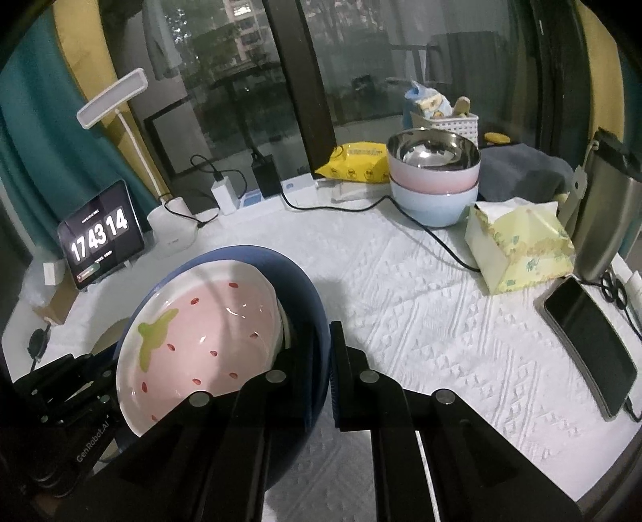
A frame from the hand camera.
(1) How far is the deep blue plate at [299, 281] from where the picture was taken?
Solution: 131 mm.
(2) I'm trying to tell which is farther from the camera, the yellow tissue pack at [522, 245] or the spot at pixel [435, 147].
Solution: The spot at pixel [435, 147].
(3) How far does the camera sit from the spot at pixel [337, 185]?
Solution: 417 mm.
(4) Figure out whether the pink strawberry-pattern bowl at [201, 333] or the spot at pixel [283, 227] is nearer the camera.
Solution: The pink strawberry-pattern bowl at [201, 333].
